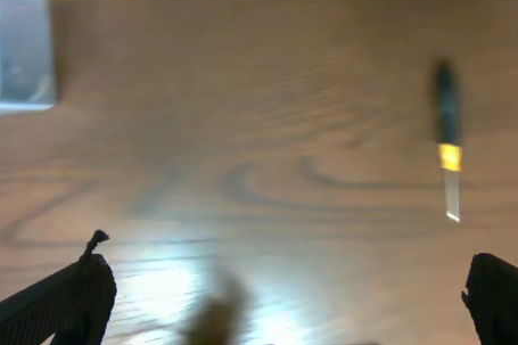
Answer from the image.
tool tip to the screwdriver located at x=445, y=88 (inches)	13
